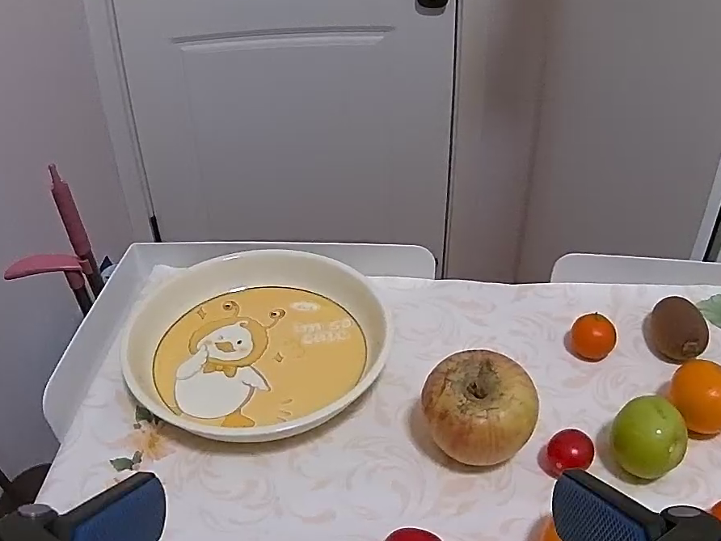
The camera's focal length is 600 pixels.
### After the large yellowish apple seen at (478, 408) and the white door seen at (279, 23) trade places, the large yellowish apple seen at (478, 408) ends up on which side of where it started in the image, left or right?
left

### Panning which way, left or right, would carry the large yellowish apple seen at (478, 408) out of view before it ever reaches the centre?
left

